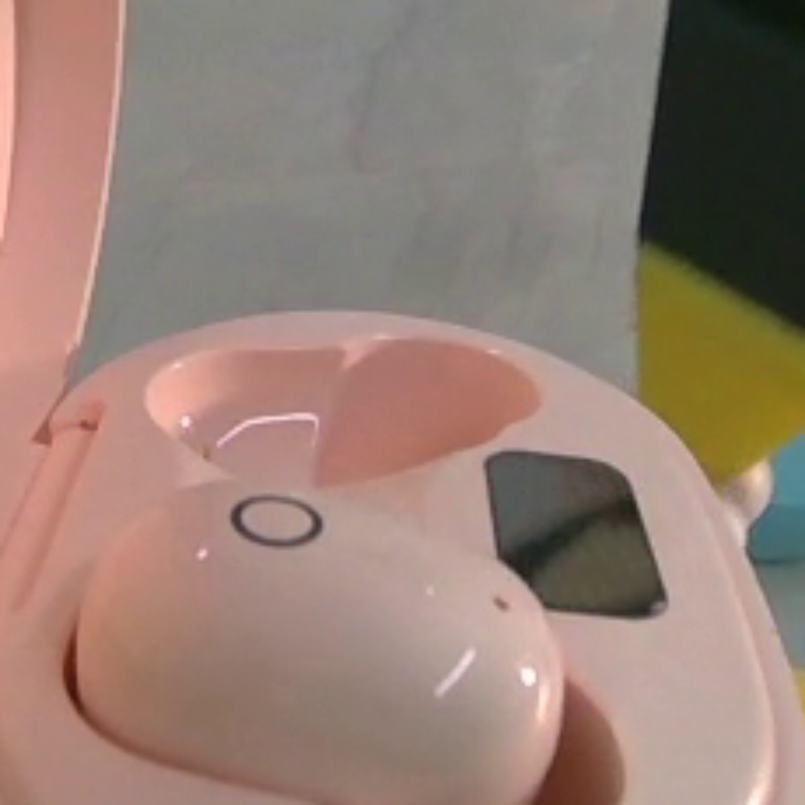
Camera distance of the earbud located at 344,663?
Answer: Around 54 millimetres.
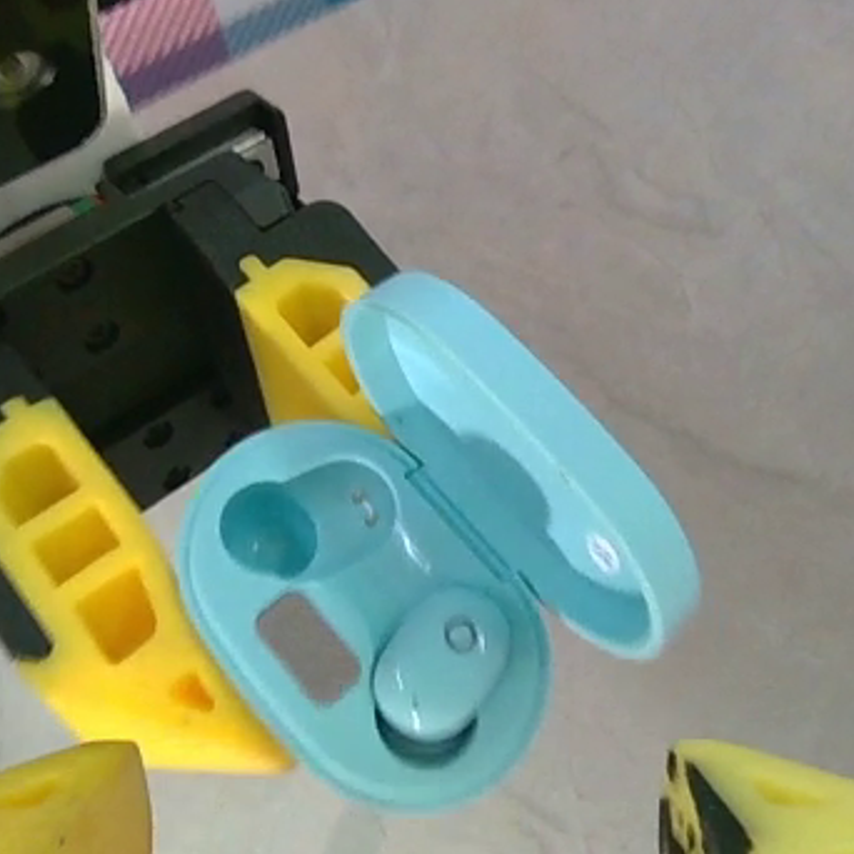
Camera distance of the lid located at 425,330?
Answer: Around 119 millimetres.
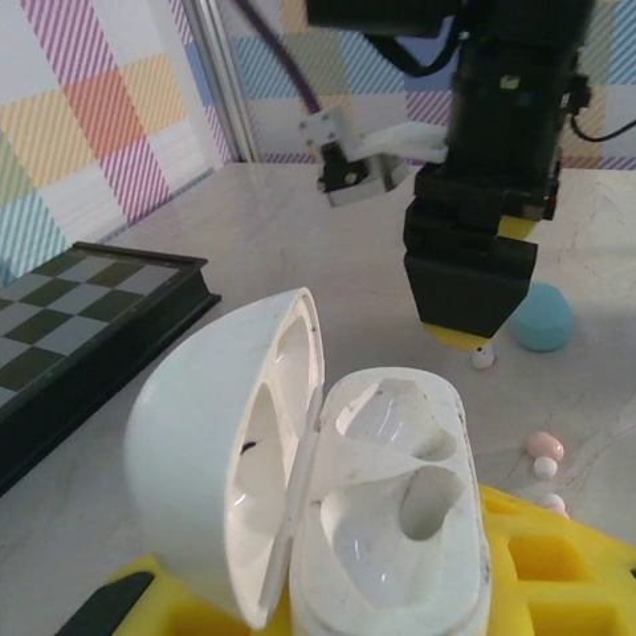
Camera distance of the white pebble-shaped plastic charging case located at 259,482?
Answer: Around 61 millimetres.
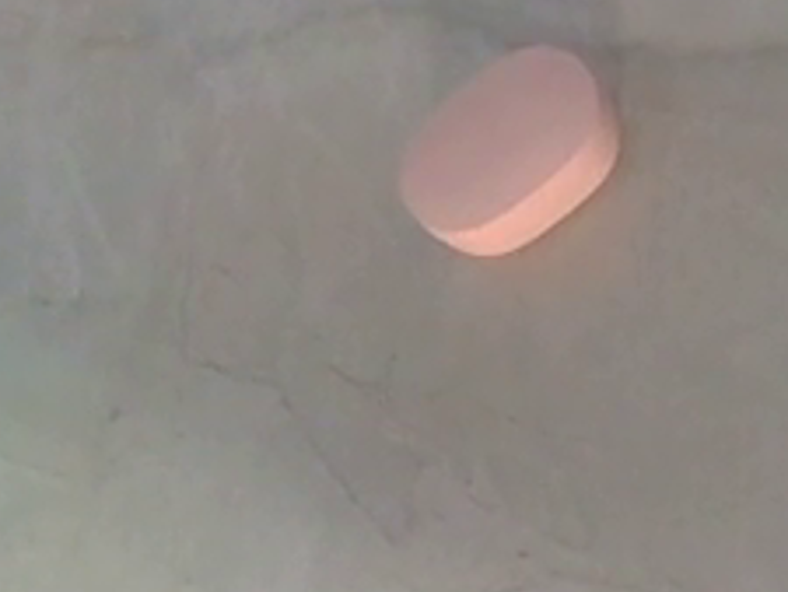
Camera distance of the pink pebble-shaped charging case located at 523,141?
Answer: Around 351 millimetres.
